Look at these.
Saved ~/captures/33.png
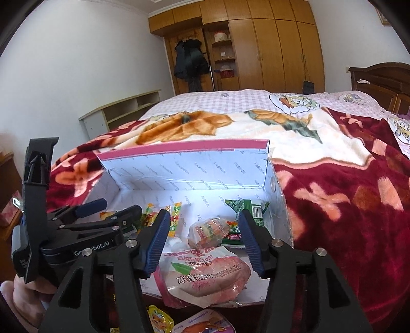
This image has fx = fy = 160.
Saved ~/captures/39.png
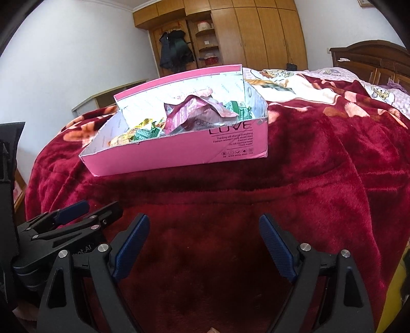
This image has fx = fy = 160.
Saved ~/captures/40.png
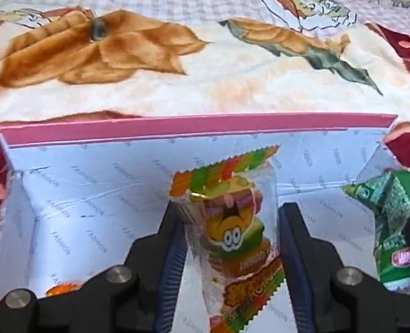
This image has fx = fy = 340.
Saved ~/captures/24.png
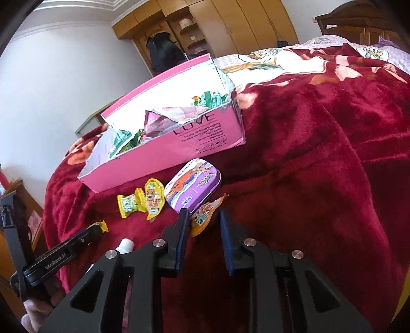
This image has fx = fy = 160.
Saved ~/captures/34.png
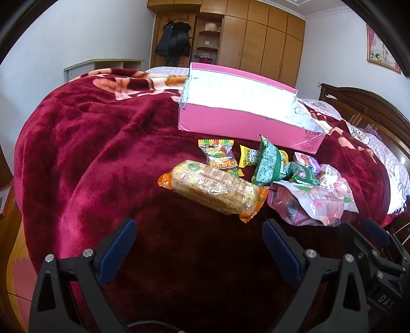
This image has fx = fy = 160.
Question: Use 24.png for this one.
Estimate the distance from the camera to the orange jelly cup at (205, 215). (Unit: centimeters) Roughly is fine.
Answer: 12 cm

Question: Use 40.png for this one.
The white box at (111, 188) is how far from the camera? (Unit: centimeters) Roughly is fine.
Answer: 23 cm

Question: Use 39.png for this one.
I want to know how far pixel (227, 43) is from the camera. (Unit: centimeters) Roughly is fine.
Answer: 203 cm

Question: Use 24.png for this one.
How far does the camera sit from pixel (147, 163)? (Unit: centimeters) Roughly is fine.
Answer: 18 cm

